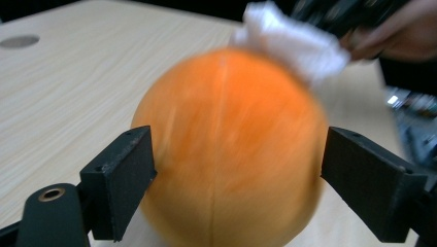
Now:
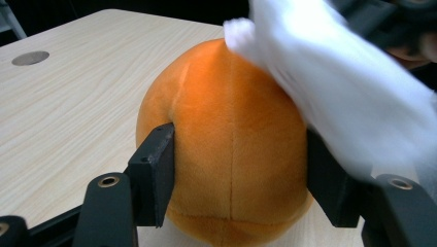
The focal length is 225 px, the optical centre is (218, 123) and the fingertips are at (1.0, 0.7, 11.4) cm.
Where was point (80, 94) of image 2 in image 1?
[76, 78]
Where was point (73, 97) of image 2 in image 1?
[69, 81]
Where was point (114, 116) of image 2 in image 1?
[114, 101]
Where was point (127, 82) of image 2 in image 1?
[124, 68]
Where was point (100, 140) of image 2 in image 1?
[100, 123]
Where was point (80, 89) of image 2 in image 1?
[76, 73]
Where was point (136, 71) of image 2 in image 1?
[133, 58]
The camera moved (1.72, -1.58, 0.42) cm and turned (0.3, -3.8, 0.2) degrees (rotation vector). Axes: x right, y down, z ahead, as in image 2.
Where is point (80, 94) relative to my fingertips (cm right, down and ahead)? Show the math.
Match in image 1: (76, 78)
Lens distortion: small
With the camera's turn undone = (76, 78) rotated by (-0.3, 3.8, -0.2) degrees = (96, 81)
Parallax in x = 96 - 80 = 16 px
Pixels from centre = 96 - 218 = -122 px
Depth = (focal length * move right - pixels from centre * move ahead) / parallax = (225 * 1.72 - (-122) * 0.42) / 16 = (387 - (-51.24)) / 16 = 438.24 / 16 = 27.4 cm
Right of the camera = (x - centre x) * depth / focal length = (80 - 218) * 27.4 / 225 = -16.8 cm
Down from the camera = (y - centre y) * depth / focal length = (94 - 123) * 27.4 / 225 = -3.5 cm
From the fingertips = (right, down, depth) - fingertips = (-16.8, -3.5, 27.4) - (1.0, 0.7, 11.4) = (-17.8, -4.2, 16.0) cm
Between the fingers? no
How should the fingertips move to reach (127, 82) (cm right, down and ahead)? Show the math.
Match in image 1: (124, 68)
Lens distortion: small
With the camera's turn undone = (124, 68) rotated by (-0.3, 3.8, -0.2) degrees = (141, 71)
Parallax in x = 141 - 127 = 14 px
Pixels from centre = 141 - 218 = -77 px
Depth = (focal length * move right - pixels from centre * move ahead) / parallax = (225 * 1.72 - (-77) * 0.42) / 14 = (387 - (-32.34)) / 14 = 419.34 / 14 = 30.0 cm
Right of the camera = (x - centre x) * depth / focal length = (127 - 218) * 30.0 / 225 = -12.1 cm
Down from the camera = (y - centre y) * depth / focal length = (82 - 123) * 30.0 / 225 = -5.5 cm
From the fingertips = (right, down, depth) - fingertips = (-12.1, -5.5, 30.0) - (1.0, 0.7, 11.4) = (-13.1, -6.2, 18.6) cm
Between the fingers? no
